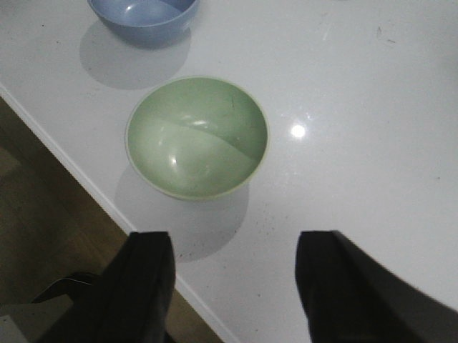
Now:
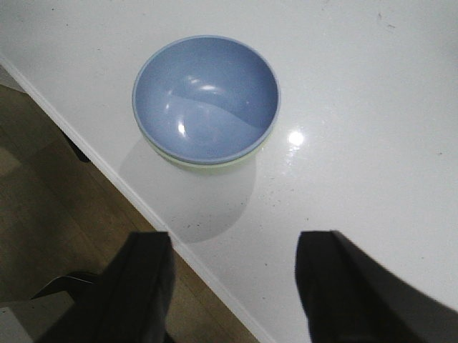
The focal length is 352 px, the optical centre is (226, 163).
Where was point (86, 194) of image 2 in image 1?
[86, 195]
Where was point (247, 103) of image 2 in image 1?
[241, 135]
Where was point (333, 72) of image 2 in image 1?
[329, 97]
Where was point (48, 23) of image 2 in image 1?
[40, 45]
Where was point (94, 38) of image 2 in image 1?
[86, 61]
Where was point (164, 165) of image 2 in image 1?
[157, 197]
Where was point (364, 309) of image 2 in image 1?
on the gripper
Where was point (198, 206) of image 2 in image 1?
[191, 241]
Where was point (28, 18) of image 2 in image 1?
[20, 40]
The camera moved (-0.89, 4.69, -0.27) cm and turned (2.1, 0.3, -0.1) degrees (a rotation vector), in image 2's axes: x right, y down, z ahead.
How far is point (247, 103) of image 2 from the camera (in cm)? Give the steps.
Same point in image 1: (241, 135)
Lens distortion: small
Without the rotation = (241, 135) rotated by (-2.1, -0.3, 0.1) degrees = (239, 148)
Shift in y = 148 - 103 = 45 px
Pixels from centre = 148 - 163 = -15 px
Depth = (focal length · move down - pixels from centre · move ahead) / shift = (352 · 4.69 - (-15) · (-0.27)) / 45 = (1650.88 - 4.05) / 45 = 1646.83 / 45 = 36.6 cm
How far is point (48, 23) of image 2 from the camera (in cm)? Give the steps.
Same point in image 1: (40, 45)
Lens distortion: small
Without the rotation = (40, 45) rotated by (-2.1, -0.3, 0.1) degrees = (40, 59)
Shift in y = 59 - 23 = 36 px
Pixels from centre = 59 - 163 = -104 px
Depth = (focal length · move down - pixels from centre · move ahead) / shift = (352 · 4.69 - (-104) · (-0.27)) / 36 = (1650.88 - 28.08) / 36 = 1622.8 / 36 = 45.1 cm
